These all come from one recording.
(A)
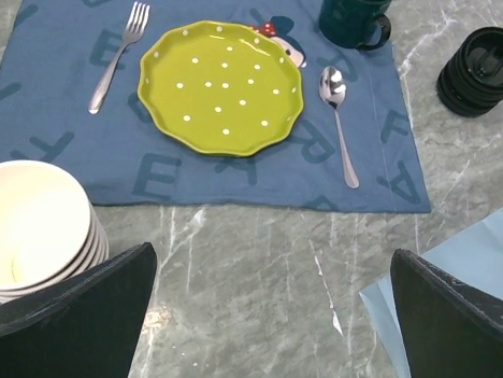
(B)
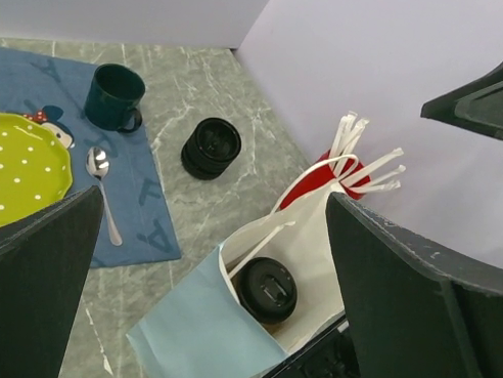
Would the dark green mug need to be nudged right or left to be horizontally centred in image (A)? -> left
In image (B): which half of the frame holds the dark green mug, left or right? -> left
